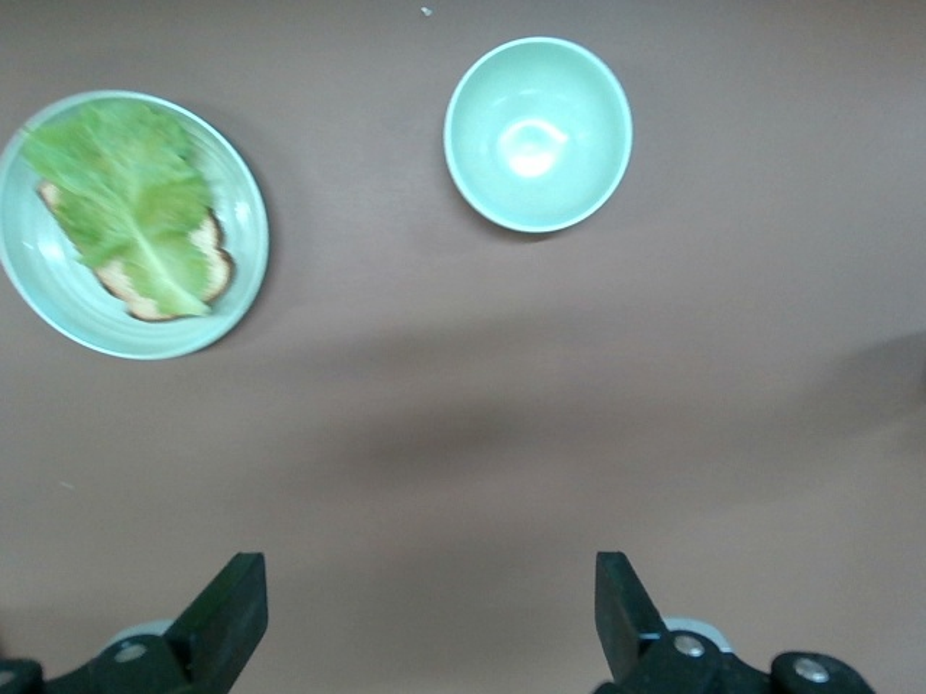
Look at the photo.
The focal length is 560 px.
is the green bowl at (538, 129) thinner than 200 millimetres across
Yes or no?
Yes

